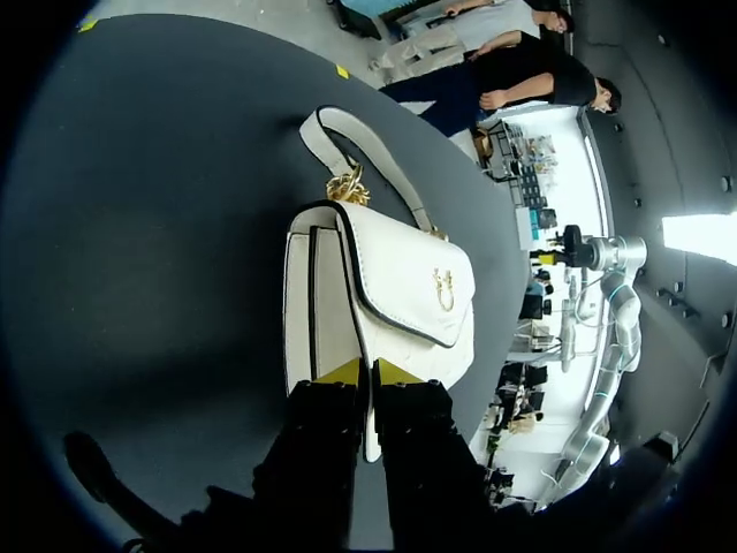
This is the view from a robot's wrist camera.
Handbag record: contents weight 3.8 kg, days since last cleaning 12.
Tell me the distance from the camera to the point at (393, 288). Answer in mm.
122 millimeters.
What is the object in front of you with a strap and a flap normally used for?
It is used for carrying small personal belongings.
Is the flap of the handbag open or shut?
The flap is shut.
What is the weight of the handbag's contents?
3.8 kg
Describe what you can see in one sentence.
A white handbag with gold hardware is between my gripper's fingers on a dark table, with two people and a robot arm in the background of a workshop-like room.
